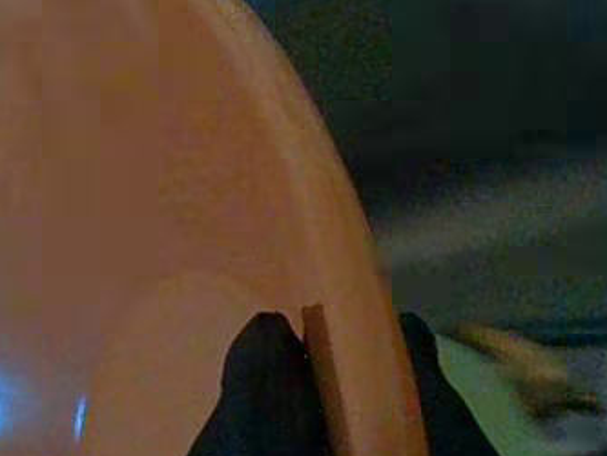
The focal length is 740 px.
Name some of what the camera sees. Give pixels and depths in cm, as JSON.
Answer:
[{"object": "orange plate", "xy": [39, 414], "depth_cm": 18.0}]

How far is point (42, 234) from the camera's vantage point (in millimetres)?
175

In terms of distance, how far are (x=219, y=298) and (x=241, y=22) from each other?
0.058m

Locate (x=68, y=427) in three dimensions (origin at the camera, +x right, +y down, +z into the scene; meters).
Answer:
(-0.059, 0.050, 0.177)

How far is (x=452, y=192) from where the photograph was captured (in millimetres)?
375

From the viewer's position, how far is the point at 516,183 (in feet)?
1.202

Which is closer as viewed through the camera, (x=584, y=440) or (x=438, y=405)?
(x=438, y=405)

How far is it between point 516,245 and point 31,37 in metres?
0.266

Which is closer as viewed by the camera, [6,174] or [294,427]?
[294,427]

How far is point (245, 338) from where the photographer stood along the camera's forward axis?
0.082 meters

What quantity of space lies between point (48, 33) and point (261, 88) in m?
0.083

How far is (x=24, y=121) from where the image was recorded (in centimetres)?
16.4

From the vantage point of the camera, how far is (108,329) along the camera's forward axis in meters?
0.168

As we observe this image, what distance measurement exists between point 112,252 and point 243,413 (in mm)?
101

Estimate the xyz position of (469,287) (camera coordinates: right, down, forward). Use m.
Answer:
(0.080, 0.029, 0.354)

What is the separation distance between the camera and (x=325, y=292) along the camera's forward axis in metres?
0.070

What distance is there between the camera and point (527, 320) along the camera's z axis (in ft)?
1.090

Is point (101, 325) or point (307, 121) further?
point (101, 325)
